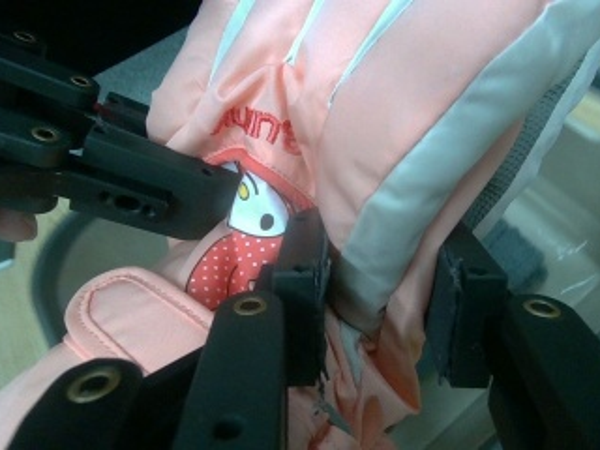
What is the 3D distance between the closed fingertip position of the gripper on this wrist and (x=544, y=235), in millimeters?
176

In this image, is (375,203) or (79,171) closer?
(375,203)

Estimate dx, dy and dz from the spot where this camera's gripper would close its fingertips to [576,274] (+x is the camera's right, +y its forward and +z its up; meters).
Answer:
(0.139, 0.107, -0.022)

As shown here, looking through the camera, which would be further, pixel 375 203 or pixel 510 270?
pixel 510 270

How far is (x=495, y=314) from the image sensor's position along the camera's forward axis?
2.84 inches

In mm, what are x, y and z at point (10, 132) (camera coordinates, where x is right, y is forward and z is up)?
(-61, 91, 20)

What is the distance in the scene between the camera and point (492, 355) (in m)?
0.072

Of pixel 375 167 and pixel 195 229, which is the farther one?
pixel 195 229

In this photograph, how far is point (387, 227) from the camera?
77 millimetres

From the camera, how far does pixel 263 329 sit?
0.063 m

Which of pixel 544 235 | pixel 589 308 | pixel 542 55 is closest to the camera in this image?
pixel 542 55

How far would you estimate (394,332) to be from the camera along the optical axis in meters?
0.088

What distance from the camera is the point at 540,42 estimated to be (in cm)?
5.9

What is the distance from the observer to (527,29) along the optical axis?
58 millimetres

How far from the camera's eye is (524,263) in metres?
0.205

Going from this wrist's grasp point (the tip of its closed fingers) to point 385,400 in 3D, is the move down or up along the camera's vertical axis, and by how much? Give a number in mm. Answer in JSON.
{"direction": "down", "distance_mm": 33}

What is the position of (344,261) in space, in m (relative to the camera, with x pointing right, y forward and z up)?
(0.009, 0.086, -0.008)

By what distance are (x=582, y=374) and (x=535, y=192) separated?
0.738 feet

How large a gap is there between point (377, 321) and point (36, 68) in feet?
0.375

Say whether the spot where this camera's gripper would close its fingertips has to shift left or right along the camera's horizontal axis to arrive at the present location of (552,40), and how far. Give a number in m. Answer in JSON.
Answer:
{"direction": "right", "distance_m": 0.021}

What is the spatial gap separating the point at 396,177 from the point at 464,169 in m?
0.012

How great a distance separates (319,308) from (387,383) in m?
0.032

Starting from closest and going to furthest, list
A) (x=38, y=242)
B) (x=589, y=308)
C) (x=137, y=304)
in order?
(x=137, y=304) < (x=589, y=308) < (x=38, y=242)

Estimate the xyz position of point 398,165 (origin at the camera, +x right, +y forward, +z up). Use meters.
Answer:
(0.017, 0.070, 0.010)

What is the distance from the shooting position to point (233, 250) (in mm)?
91

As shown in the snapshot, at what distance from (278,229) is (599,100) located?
183mm

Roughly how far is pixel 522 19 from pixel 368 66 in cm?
2.6
